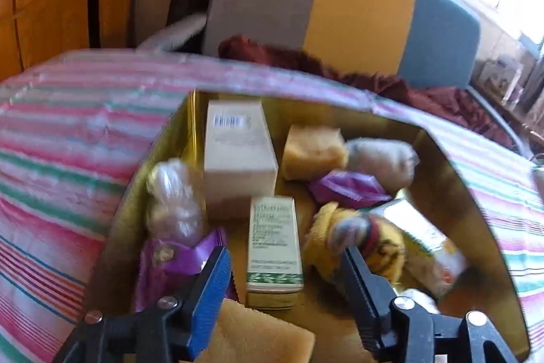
To pick up the small green-and-white carton seen at (x=275, y=246), how wide is it across? Answer in a sentence.
To fit around the small green-and-white carton seen at (x=275, y=246), the fingers should spread 3.1 cm.
Where along the depth axis is the white carton seen at (x=239, y=157), counting from the camera? Answer in a sentence.
The white carton seen at (x=239, y=157) is at a depth of 17.8 cm.
distance the white carton seen at (x=239, y=157) and the yellow soft toy seen at (x=334, y=237)
Answer in a sentence.
The actual distance between the white carton seen at (x=239, y=157) and the yellow soft toy is close to 8.3 cm.
Which of the gold box or the small green-and-white carton seen at (x=275, y=246) is the shorter distance from the camera? Answer in a sentence.
Checking the gold box against the small green-and-white carton seen at (x=275, y=246), the one with less depth is the small green-and-white carton.
